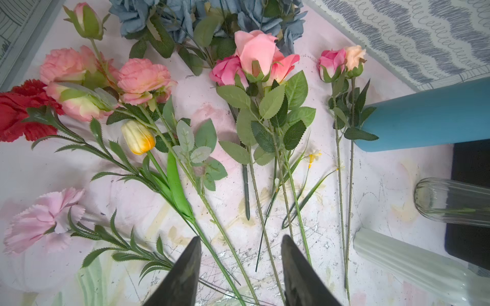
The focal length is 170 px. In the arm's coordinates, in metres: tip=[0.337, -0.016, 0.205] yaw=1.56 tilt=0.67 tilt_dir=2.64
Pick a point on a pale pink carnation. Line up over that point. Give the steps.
Pale pink carnation: at (42, 220)
Where the gripper would land: (201, 197)
Error right in the picture ≈ -0.164 m
Error up in the picture ≈ -0.009 m
Picture right, in the arm's axes = (cos(yaw), sin(yaw)) = (cos(1.56), sin(1.56)) = (0.011, 1.000)
Picture up, in the arm's axes = (-sin(yaw), cos(yaw)) = (-1.000, 0.011)
Move = error right · picture right + error up · picture up = -0.164 · (0.011, 1.000) + (-0.009) · (-1.000, 0.011) = (0.007, -0.164) m
Target = tip + move = (0.337, -0.016) + (0.007, -0.164) = (0.344, -0.180) m
Distance to move = √(0.007² + (-0.164)²) = 0.164 m
Already lined up (within 0.02 m)? 0.164 ≥ 0.02, so no
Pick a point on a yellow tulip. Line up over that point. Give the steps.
Yellow tulip: at (137, 136)
Where the gripper would land: (201, 197)
Error right in the picture ≈ -0.083 m
Error up in the picture ≈ 0.079 m
Picture right, in the arm's axes = (cos(yaw), sin(yaw)) = (cos(1.56), sin(1.56)) = (0.011, 1.000)
Picture up, in the arm's axes = (-sin(yaw), cos(yaw)) = (-1.000, 0.011)
Move = error right · picture right + error up · picture up = -0.083 · (0.011, 1.000) + 0.079 · (-1.000, 0.011) = (-0.080, -0.082) m
Target = tip + move = (0.337, -0.016) + (-0.080, -0.082) = (0.257, -0.098) m
Distance to move = √((-0.080)² + (-0.082)²) = 0.115 m
Already lined up (within 0.02 m)? 0.115 ≥ 0.02, so no
